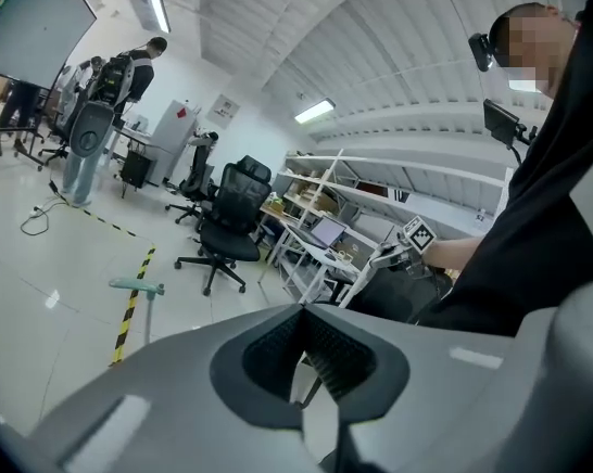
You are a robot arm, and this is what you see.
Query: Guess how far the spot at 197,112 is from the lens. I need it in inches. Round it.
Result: 97 in
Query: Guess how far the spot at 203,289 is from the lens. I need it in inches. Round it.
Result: 49 in
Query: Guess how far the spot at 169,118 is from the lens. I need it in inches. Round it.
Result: 79 in
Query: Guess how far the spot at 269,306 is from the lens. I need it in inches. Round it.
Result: 61 in
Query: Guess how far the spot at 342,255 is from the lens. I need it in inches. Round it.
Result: 56 in
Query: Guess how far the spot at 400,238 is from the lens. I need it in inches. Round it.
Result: 17 in
